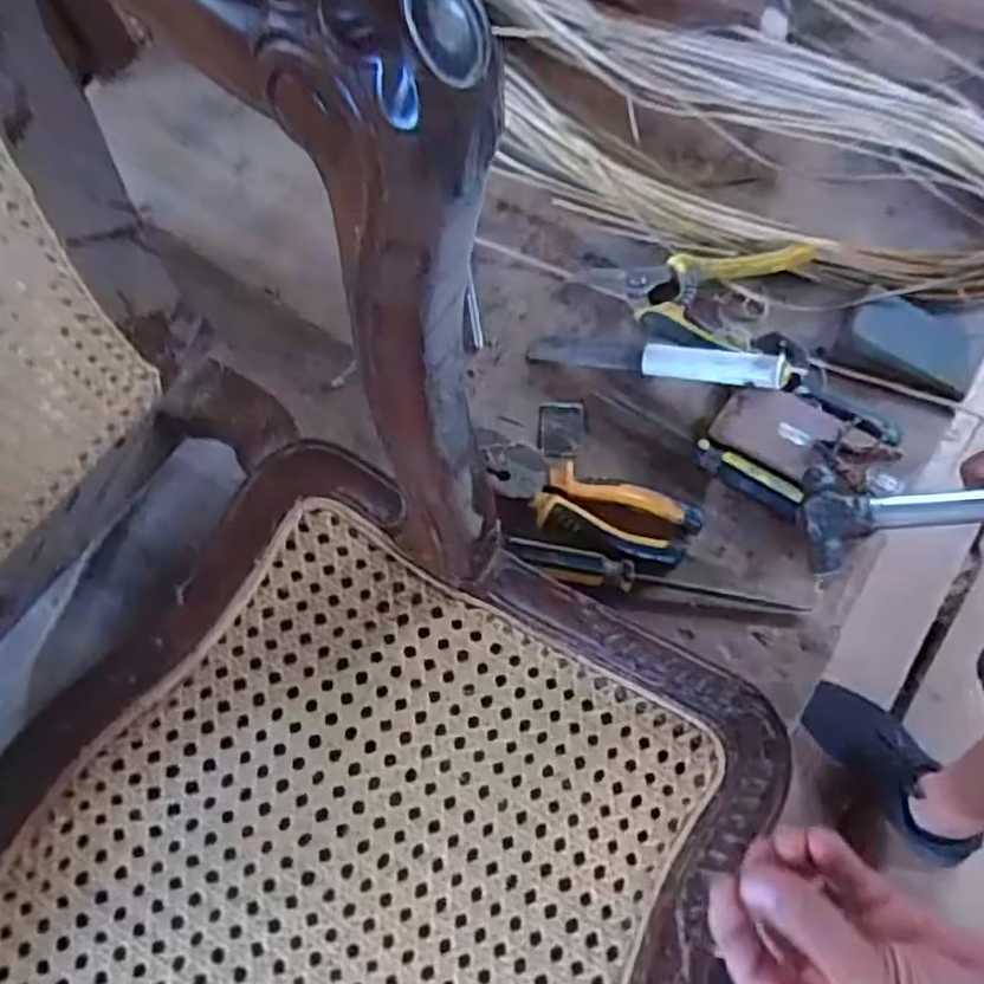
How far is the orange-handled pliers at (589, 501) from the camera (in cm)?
53.3
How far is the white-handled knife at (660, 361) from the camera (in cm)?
56.4
